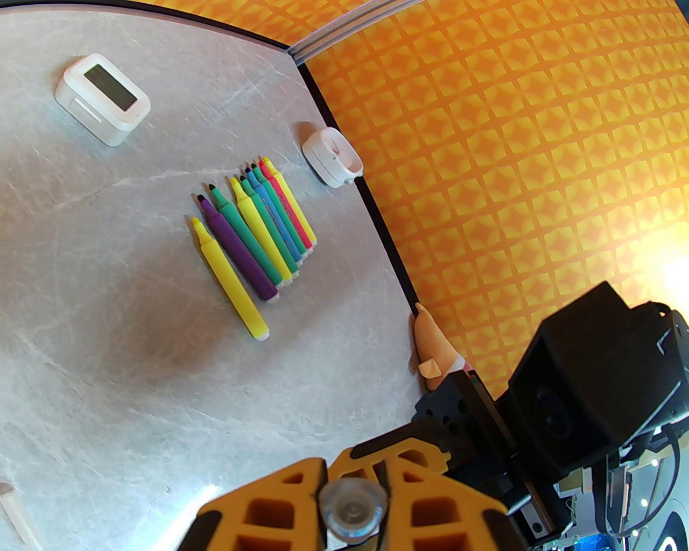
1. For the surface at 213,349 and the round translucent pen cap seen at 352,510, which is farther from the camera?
The surface at 213,349
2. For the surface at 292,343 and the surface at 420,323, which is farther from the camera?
The surface at 420,323
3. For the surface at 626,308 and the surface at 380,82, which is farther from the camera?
The surface at 380,82
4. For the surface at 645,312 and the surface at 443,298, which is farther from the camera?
The surface at 443,298
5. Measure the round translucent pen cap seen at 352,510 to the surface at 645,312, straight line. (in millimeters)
96 mm
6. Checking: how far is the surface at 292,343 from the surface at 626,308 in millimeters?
313 mm
